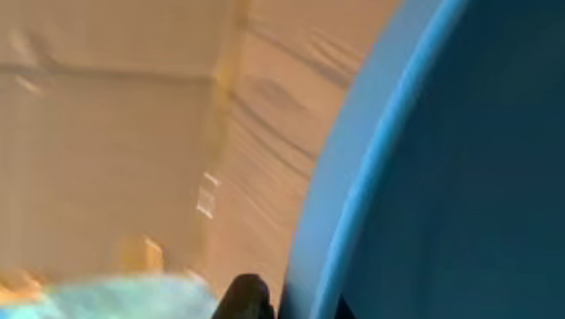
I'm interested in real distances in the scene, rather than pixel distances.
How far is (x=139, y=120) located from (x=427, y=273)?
51.9 centimetres

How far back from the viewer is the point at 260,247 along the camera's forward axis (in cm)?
55.4

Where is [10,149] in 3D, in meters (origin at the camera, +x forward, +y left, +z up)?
(0.559, 0.239, 0.009)

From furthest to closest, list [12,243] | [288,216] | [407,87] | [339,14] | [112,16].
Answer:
[12,243] > [112,16] > [288,216] > [339,14] > [407,87]

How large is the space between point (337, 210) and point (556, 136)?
2.40 inches

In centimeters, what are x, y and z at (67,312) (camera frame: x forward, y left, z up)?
(65.9, 21.7, -15.1)

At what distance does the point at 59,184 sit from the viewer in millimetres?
593

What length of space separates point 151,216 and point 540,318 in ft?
1.822

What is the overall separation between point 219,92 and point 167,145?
0.240ft

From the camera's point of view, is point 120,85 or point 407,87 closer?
point 407,87

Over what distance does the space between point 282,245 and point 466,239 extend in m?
0.411

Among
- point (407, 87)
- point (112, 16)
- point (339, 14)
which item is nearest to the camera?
point (407, 87)

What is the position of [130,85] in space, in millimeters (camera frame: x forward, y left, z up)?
(584, 141, 69)

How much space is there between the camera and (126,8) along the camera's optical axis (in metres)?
0.555

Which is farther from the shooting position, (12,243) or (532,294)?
(12,243)

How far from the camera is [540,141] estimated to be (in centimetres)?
11.4

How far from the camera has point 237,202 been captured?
1.944 ft

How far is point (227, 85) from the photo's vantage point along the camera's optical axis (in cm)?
60.9

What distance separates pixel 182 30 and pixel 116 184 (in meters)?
0.162

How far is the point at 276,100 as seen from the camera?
20.81 inches

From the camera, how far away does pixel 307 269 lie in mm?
77

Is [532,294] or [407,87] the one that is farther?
[532,294]

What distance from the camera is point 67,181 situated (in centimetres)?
59.5
